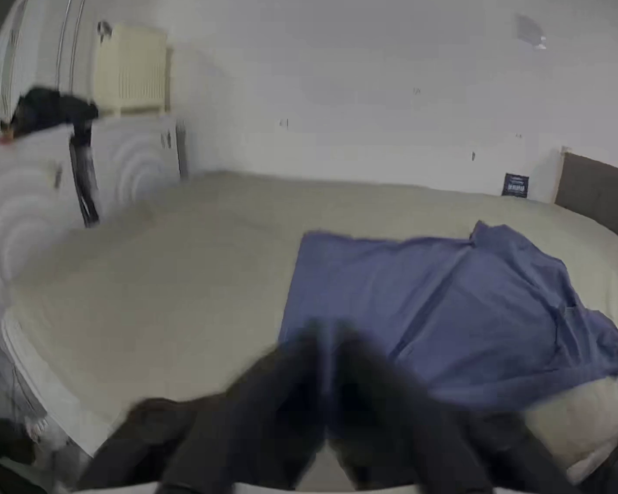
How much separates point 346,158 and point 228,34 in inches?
37.05

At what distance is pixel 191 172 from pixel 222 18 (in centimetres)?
91.7

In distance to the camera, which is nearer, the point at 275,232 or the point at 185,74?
the point at 275,232

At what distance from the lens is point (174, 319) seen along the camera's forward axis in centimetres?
34.7

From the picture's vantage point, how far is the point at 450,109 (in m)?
0.919

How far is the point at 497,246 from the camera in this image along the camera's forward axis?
1.568ft

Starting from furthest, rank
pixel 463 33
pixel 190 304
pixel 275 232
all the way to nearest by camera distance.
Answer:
1. pixel 463 33
2. pixel 275 232
3. pixel 190 304

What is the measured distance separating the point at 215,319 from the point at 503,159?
4.655ft

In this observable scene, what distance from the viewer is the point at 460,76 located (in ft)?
2.708

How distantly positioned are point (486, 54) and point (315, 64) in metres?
0.870

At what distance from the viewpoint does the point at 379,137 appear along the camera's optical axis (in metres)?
1.062

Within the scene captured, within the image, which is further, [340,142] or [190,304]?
[340,142]

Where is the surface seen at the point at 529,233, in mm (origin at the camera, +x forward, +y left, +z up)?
(596, -724, 19)

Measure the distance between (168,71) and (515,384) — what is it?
1.843 meters

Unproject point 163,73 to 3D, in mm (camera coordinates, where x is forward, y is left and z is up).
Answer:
(999, 849, 931)

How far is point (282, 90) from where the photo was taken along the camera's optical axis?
103.9cm

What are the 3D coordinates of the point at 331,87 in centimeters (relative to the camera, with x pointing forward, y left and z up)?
(99.1, -9.5, 74.2)

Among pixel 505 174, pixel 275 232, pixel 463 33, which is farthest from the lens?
pixel 505 174

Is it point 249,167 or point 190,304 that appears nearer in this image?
point 190,304

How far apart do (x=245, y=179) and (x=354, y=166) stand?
1.737 feet

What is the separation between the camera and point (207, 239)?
57.3 cm

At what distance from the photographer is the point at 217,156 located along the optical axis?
4.162 feet

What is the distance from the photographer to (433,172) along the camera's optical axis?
1.084m
